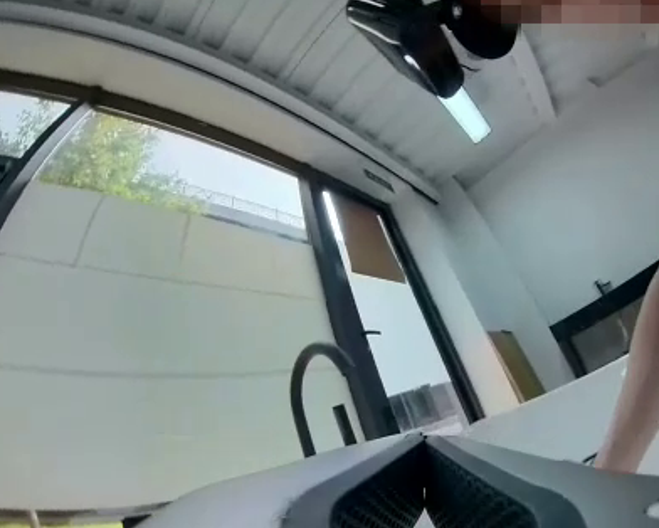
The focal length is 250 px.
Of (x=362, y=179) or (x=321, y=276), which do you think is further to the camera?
(x=362, y=179)

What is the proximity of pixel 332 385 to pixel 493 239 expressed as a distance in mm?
1941

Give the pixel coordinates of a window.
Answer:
(123, 291)

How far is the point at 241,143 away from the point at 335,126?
0.742 m

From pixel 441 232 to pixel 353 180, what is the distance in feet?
3.136

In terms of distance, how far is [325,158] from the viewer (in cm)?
218.2

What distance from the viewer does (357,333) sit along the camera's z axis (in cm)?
129.7

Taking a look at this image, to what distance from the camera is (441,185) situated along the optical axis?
107.22 inches

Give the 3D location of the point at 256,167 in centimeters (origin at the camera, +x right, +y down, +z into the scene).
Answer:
(-56.1, -71.8, 193.2)

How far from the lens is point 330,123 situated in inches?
79.32

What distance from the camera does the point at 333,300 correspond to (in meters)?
1.382

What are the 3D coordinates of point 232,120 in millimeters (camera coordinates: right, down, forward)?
(-746, -1047, 1823)

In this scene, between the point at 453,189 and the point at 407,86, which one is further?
the point at 453,189

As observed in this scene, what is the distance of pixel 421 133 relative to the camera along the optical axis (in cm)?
227.1

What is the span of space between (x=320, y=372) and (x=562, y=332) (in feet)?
5.126

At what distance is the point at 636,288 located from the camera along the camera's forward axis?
0.937m

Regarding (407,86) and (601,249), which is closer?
(601,249)

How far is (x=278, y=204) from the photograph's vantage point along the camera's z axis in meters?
1.781
